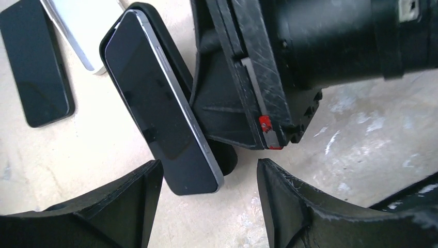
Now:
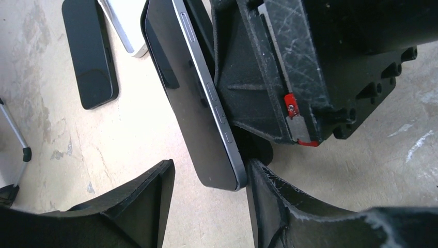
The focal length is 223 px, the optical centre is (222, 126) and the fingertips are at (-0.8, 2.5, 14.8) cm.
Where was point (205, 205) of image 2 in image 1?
[173, 209]
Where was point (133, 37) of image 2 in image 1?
[91, 55]
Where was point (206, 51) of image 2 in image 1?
[181, 80]
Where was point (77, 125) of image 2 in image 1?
[19, 145]
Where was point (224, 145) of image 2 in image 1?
[204, 155]
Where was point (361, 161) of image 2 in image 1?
[298, 156]
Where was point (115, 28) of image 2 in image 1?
[71, 44]
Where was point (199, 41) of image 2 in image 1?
[174, 71]
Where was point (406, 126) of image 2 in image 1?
[323, 128]
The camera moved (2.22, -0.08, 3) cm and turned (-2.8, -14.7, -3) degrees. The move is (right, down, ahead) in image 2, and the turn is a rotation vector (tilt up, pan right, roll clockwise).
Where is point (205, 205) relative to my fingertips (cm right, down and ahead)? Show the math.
Same point in image 1: (173, 209)
Lens distortion: small
Without the rotation = (173, 209) rotated by (2.8, 14.7, 3) degrees = (227, 194)
Disparity in x = 227 - 205 = 22 px
Pixels from centre = 227 - 222 = 5 px
Depth = (focal length · move right - pixels from centre · move ahead) / disparity = (223 · 2.22 - 5 · 3) / 22 = (495.06 - 15) / 22 = 480.06 / 22 = 21.8 cm
Right of the camera = (x - centre x) · depth / focal length = (205 - 222) · 21.8 / 223 = -1.7 cm
Down from the camera = (y - centre y) · depth / focal length = (205 - 126) · 21.8 / 223 = 7.7 cm
From the fingertips = (right, down, depth) - fingertips = (-1.7, 7.7, 21.8) - (-0.8, 2.5, 14.8) = (-0.9, 5.2, 7.0) cm
Would the fingertips close on that exact spot? no
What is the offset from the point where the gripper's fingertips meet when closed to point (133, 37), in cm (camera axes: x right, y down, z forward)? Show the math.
Same point in image 1: (91, 55)
Lens distortion: small
Without the rotation = (91, 55) rotated by (2.8, 14.7, 3) degrees = (161, 46)
Disparity in x = 161 - 133 = 28 px
Pixels from centre = 161 - 222 = -61 px
Depth = (focal length · move right - pixels from centre · move ahead) / disparity = (223 · 2.22 - (-61) · 3) / 28 = (495.06 - (-183)) / 28 = 678.06 / 28 = 24.2 cm
Right of the camera = (x - centre x) · depth / focal length = (133 - 222) · 24.2 / 223 = -9.7 cm
Down from the camera = (y - centre y) · depth / focal length = (37 - 126) · 24.2 / 223 = -9.7 cm
From the fingertips = (right, down, depth) - fingertips = (-9.7, -9.7, 24.2) - (-0.8, 2.5, 14.8) = (-8.9, -12.2, 9.4) cm
Would the fingertips close on that exact spot? no
